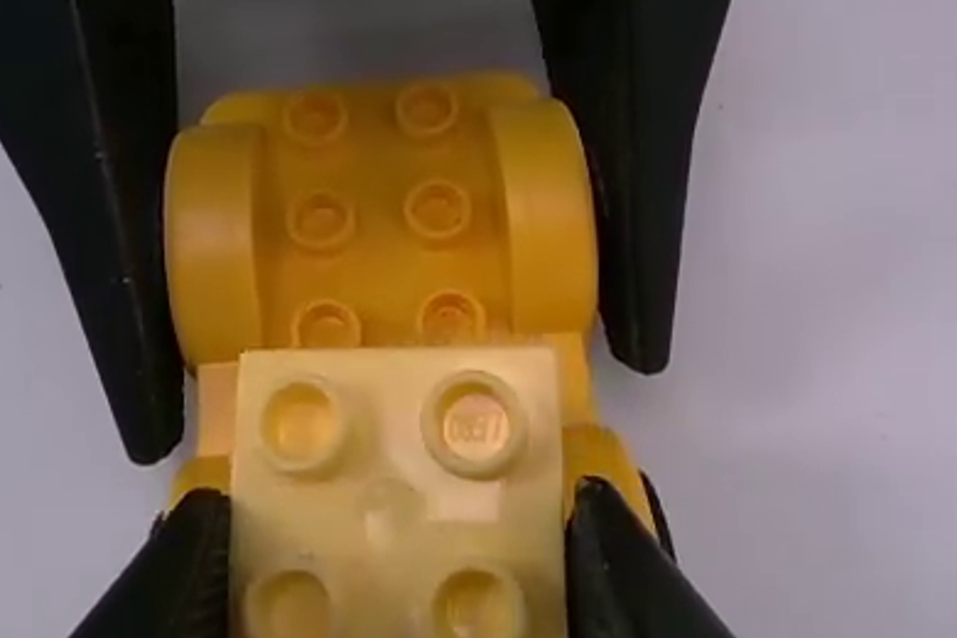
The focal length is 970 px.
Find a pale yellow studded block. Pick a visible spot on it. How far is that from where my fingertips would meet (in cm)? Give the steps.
Where the fingertips would meet: at (395, 540), depth ≈ 9.5 cm
Pale yellow studded block: at (398, 482), depth ≈ 8.8 cm
Forward = object depth − fingertip depth = 8.8 − 9.5 = -0.7 cm
Right of the fingertips ≈ 0.0 cm
Down from the fingertips ≈ -0.8 cm
Distance = √(forward² + right² + down²) = √((-0.7)² + 0.0² + (-0.8)²) = 1.1 cm
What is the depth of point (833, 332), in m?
0.146
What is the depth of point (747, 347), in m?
0.145
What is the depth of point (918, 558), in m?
0.132
